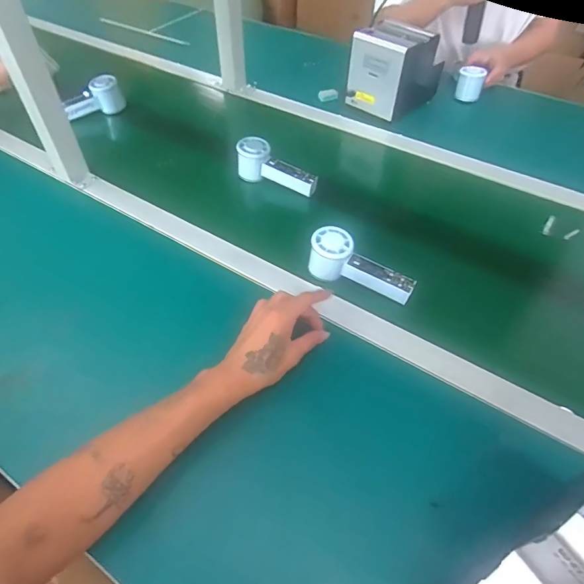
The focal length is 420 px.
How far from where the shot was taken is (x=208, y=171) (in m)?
1.072

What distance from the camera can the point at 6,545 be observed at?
12.08 inches

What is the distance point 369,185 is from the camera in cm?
103.1

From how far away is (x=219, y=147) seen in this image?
1.062 metres

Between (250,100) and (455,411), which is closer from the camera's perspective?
(455,411)

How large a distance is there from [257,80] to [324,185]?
0.299 meters

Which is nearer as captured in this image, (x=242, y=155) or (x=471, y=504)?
(x=471, y=504)

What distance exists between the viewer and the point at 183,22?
128.9cm

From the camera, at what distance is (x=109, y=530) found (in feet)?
1.284

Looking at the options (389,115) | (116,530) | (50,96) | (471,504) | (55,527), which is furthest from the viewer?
(389,115)

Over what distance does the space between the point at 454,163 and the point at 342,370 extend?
532mm

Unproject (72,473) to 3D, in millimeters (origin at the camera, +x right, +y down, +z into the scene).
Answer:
(-186, 154, 355)

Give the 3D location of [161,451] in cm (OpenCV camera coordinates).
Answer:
(-12.3, 15.2, 39.7)

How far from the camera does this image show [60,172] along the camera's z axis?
728 millimetres

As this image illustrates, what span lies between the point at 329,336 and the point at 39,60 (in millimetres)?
588

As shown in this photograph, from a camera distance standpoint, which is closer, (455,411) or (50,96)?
(455,411)

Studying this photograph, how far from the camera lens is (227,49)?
0.891 metres

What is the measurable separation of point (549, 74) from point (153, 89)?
1825mm

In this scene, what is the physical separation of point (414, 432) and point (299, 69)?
916 mm

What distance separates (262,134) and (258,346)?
0.728m

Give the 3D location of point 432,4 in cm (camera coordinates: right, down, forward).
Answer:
(30.2, -61.7, 89.9)

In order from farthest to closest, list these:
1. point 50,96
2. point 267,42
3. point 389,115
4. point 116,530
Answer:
1. point 267,42
2. point 389,115
3. point 50,96
4. point 116,530

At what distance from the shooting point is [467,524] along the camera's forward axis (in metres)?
0.426
